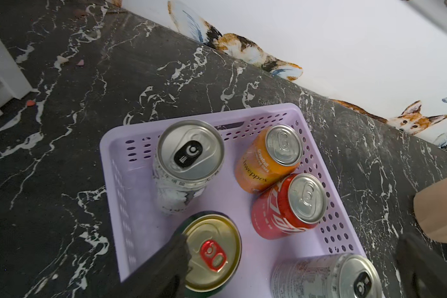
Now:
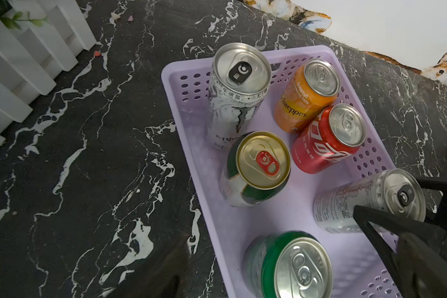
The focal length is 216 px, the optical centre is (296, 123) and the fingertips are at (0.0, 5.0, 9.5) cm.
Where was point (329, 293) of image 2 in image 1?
out of view
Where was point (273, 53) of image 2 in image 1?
[236, 113]
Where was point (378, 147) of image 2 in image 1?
[340, 214]
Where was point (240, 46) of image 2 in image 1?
[192, 122]
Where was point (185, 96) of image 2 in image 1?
[132, 157]
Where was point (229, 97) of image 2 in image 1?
[172, 182]
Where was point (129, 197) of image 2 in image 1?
[41, 286]
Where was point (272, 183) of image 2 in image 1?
[216, 280]
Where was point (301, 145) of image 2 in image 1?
[260, 212]
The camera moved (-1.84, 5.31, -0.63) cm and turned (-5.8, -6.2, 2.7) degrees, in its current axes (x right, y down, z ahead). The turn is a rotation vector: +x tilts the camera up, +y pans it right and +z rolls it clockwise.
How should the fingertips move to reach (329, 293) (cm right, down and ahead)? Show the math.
Same point in image 1: out of view, so can't triangulate
Depth: about 18.5 cm
Right of the camera: about 2.9 cm
Down from the camera: about 13.7 cm
Offset = (right, down, depth) - fingertips = (2.9, 13.7, 18.5) - (0.0, 5.0, 9.5) = (2.9, 8.7, 9.0) cm
Between the fingers? no
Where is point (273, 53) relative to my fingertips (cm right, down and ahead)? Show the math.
Same point in image 1: (236, 113)
Lens distortion: small, but non-square pixels can throw off triangulation
Depth: about 31.0 cm
Right of the camera: about -3.3 cm
Down from the camera: about -9.3 cm
Offset = (right, down, depth) - fingertips = (-3.3, -9.3, 31.0) - (0.0, 5.0, 9.5) = (-3.3, -14.3, 21.5) cm
Between the fingers? no
